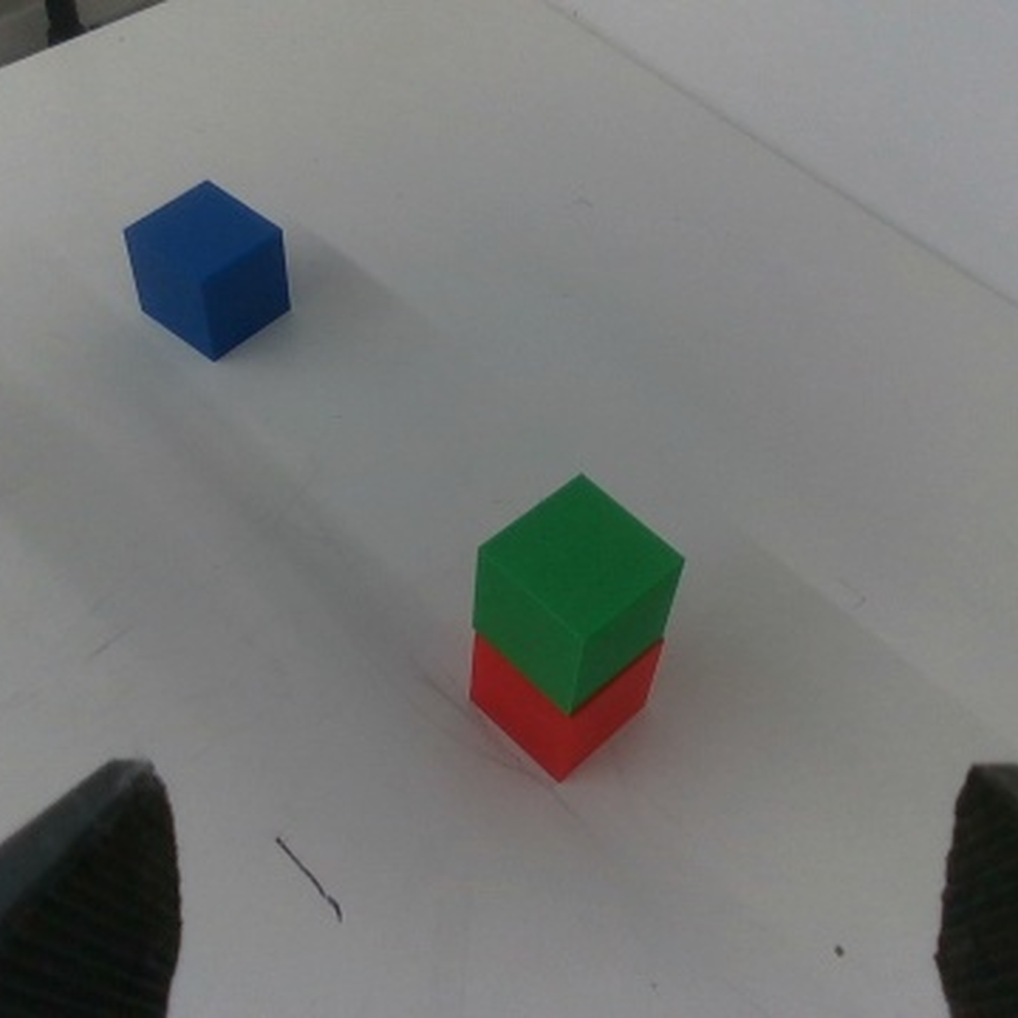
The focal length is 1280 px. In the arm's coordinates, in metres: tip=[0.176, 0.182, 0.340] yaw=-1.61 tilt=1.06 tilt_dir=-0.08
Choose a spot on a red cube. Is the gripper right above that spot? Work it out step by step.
Red cube: pixel (566, 714)
Where the gripper would land: below the image
Gap right in the image ~ 0.036 m
Gap up in the image ~ 0.182 m
Image right, in the arm's axes = (cos(yaw), sin(yaw)) = (cos(-1.61), sin(-1.61)) = (-0.039, -0.999)
Image up, in the arm's axes = (-sin(yaw), cos(yaw)) = (0.999, -0.039)
Move = gap right * image right + gap up * image up = 0.036 * (-0.039, -0.999) + 0.182 * (0.999, -0.039) = (0.180, -0.043) m
Goal = tip + move = (0.176, 0.182) + (0.180, -0.043) = (0.356, 0.139) m
Length of the move = sqrt(0.180**2 + (-0.043)**2) = 0.185 m
Lined up (within 0.02 m)? 0.185 >= 0.02, so no
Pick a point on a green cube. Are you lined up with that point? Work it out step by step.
Green cube: pixel (578, 583)
Where the gripper would land: below the image
Gap right in the image ~ 0.033 m
Gap up in the image ~ 0.196 m
Image right, in the arm's axes = (cos(yaw), sin(yaw)) = (cos(-1.61), sin(-1.61)) = (-0.039, -0.999)
Image up, in the arm's axes = (-sin(yaw), cos(yaw)) = (0.999, -0.039)
Move = gap right * image right + gap up * image up = 0.033 * (-0.039, -0.999) + 0.196 * (0.999, -0.039) = (0.195, -0.041) m
Goal = tip + move = (0.176, 0.182) + (0.195, -0.041) = (0.371, 0.141) m
Length of the move = sqrt(0.195**2 + (-0.041)**2) = 0.199 m
Lined up (within 0.02 m)? 0.199 >= 0.02, so no
